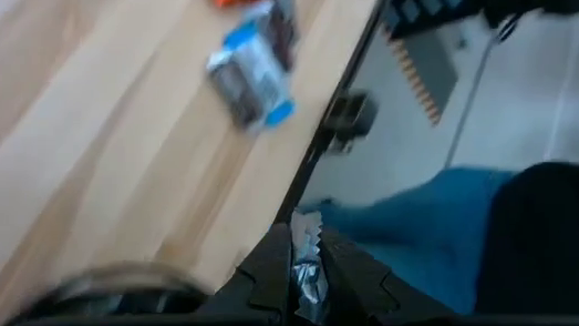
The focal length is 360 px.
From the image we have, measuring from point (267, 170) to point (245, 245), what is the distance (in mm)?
79

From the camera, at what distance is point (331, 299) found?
0.286 ft

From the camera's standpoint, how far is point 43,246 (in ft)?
0.772

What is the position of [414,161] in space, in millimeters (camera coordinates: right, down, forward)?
(693, -7, 2031)

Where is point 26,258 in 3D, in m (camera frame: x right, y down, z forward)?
(-0.178, 0.065, 0.228)

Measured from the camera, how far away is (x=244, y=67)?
13.24 inches

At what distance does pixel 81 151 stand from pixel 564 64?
447.9cm

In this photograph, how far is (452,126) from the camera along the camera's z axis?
2.306 metres

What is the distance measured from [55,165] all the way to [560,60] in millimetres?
4415

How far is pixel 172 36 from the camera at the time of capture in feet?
0.985

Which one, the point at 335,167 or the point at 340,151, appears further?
the point at 335,167

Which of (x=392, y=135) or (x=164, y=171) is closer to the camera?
(x=164, y=171)

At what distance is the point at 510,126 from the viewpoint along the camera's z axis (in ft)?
9.439

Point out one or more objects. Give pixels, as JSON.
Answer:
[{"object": "silver-wrapped candy", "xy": [303, 266]}]

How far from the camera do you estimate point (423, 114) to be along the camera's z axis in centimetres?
209.8

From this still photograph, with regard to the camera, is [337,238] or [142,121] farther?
[142,121]

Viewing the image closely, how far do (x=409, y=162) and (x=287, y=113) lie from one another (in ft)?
5.767

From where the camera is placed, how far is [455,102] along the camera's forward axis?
2.341 metres
